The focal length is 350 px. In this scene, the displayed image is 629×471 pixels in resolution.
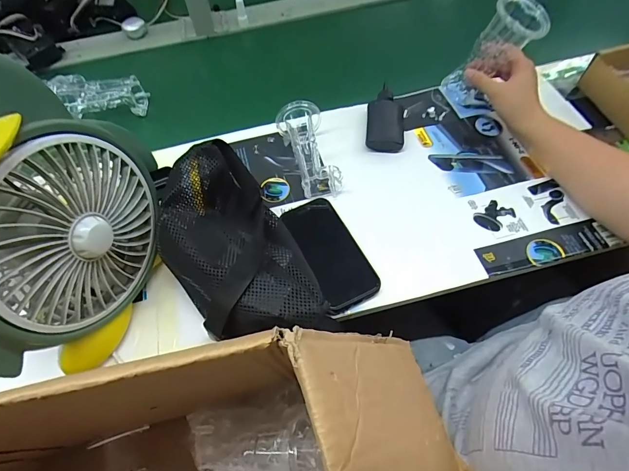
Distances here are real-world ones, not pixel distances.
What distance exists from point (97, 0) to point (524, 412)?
0.999 meters

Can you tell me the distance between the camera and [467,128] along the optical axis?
0.557 meters

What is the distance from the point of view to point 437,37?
88.4cm

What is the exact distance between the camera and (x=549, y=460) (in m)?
0.217

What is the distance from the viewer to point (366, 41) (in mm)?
874

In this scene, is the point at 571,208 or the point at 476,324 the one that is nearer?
the point at 571,208

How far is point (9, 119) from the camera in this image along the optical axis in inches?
10.33

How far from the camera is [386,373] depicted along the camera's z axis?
281mm

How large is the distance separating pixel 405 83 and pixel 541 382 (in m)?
0.964

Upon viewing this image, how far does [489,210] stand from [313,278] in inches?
10.53

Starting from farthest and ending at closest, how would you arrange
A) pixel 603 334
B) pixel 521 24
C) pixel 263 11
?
pixel 263 11
pixel 521 24
pixel 603 334

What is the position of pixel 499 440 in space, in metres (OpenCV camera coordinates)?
(0.132, 0.147, 0.257)

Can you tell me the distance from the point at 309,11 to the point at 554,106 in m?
0.509

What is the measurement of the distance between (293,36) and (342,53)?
151mm

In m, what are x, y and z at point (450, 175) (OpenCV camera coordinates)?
(0.194, -0.086, 0.520)

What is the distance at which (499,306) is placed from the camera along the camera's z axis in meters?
0.576

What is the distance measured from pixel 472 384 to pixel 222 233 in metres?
0.361

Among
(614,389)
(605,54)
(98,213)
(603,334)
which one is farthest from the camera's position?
(605,54)

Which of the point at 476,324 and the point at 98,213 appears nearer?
the point at 98,213

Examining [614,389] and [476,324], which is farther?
[476,324]

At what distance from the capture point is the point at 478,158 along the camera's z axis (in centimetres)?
52.4

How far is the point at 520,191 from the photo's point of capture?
0.492 metres

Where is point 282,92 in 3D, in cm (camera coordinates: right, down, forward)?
(-9.7, -42.1, 105.1)
